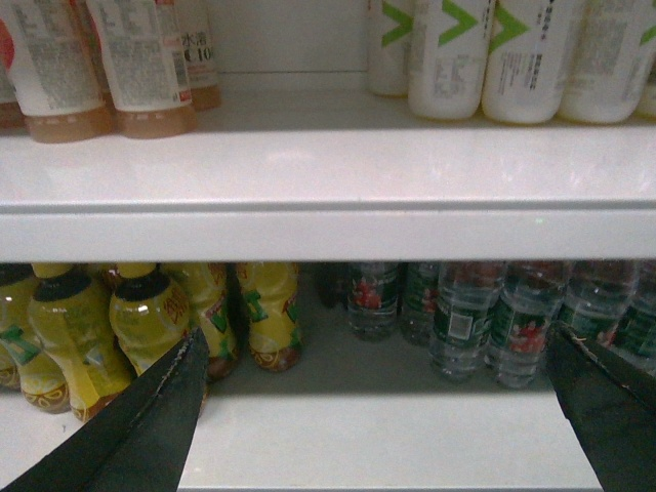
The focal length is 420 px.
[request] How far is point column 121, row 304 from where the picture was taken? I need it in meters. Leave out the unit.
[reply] 0.367
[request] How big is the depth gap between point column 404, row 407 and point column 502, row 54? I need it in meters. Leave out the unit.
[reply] 0.137
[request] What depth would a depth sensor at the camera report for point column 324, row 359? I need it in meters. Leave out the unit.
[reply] 0.533
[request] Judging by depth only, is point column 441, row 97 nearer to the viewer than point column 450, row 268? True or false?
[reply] True
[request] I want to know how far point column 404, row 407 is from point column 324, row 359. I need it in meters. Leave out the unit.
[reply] 0.118
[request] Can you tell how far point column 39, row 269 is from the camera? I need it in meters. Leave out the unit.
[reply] 0.357
